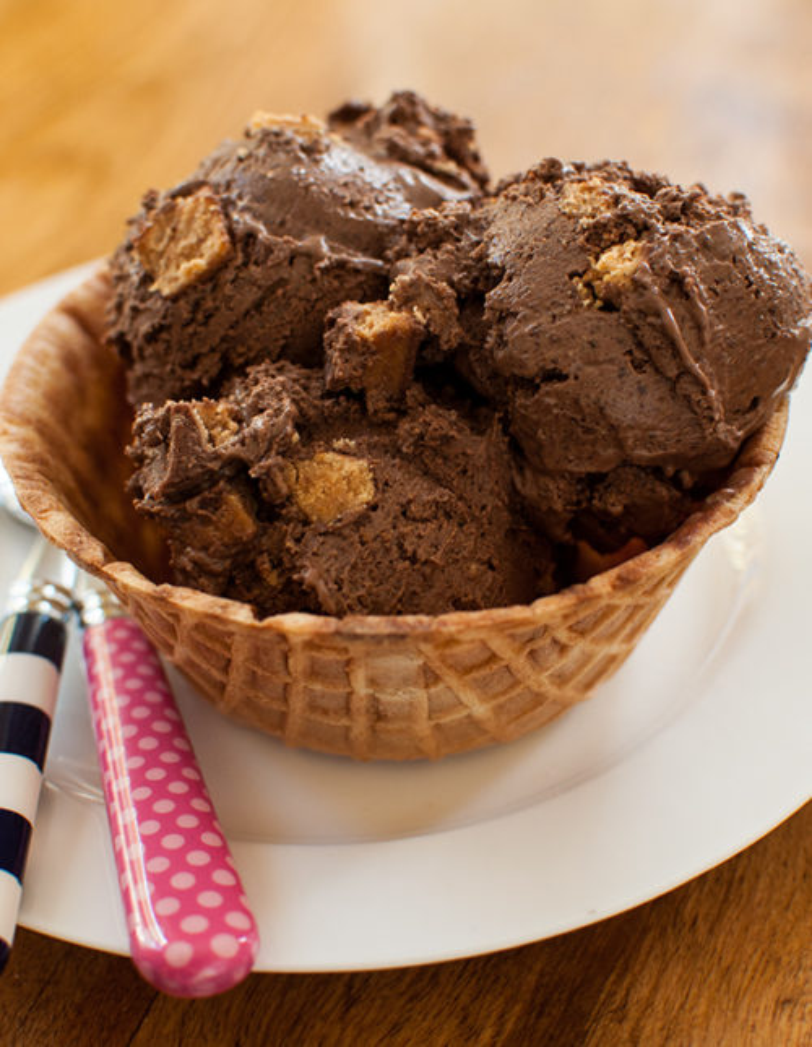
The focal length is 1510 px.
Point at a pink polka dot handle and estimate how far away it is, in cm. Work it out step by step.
Position in the image: (163, 825)
Opposite edges: (107, 620), (208, 994)
Size in pixels = √((208 - 107)² + (994 - 620)²) = 387 px
True size ≈ 5.2 cm
Distance = focal length · true size / size in pixels = 1510 · 5.2 / 387 = 20.3 cm
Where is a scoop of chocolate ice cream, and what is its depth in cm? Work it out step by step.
Position in the image: (336, 502)
Opposite edges: (135, 460), (548, 547)
Size in pixels = √((548 - 135)² + (547 - 460)²) = 422 px
True size ≈ 6.3 cm
Distance = focal length · true size / size in pixels = 1510 · 6.3 / 422 = 22.5 cm
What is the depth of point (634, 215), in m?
0.220
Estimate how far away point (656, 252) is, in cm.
21.4
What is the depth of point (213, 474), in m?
0.220
